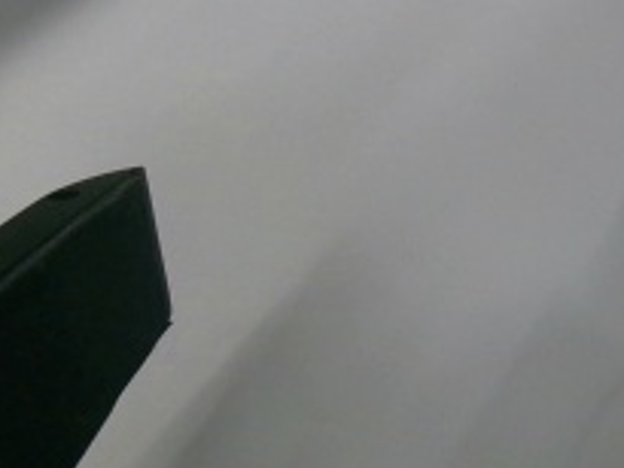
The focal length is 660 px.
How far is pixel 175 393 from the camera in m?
0.124

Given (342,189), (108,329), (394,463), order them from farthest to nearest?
1. (342,189)
2. (394,463)
3. (108,329)

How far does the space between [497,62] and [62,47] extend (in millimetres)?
101

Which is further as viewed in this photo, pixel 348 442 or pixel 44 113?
pixel 44 113

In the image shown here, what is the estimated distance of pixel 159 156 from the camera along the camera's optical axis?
0.147 m

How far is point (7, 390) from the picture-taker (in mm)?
70

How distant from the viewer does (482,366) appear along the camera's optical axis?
11.5 cm

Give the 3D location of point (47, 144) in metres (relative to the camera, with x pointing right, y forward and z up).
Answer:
(-0.055, 0.153, 0.019)

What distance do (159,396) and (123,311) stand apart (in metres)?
0.041

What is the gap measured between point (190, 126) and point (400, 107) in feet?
0.149

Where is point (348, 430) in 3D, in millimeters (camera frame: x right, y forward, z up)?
(7, 115, -34)

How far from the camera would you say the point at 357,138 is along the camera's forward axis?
141 millimetres

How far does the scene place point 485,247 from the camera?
12.5cm

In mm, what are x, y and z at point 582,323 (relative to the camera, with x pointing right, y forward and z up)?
(49, 115, -17)

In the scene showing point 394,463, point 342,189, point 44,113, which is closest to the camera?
point 394,463

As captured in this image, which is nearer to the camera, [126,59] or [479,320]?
[479,320]

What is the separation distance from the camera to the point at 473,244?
0.412 feet

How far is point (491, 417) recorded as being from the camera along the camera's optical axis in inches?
4.38

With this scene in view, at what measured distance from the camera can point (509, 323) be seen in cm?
11.8

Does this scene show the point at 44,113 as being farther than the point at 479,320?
Yes

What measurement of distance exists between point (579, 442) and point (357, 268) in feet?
0.166

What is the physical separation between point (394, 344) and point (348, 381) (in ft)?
0.034

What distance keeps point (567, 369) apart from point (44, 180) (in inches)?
4.41
